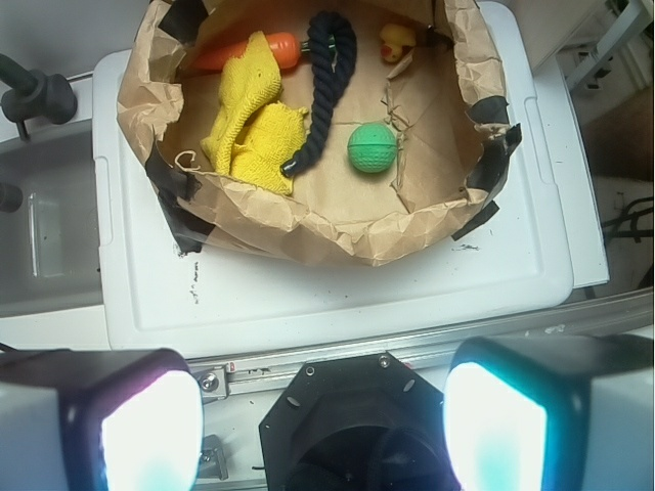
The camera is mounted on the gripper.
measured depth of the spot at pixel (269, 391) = 0.316 m
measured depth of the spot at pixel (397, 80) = 0.307 m
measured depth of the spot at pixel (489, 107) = 0.206 m
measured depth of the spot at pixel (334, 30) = 0.295 m
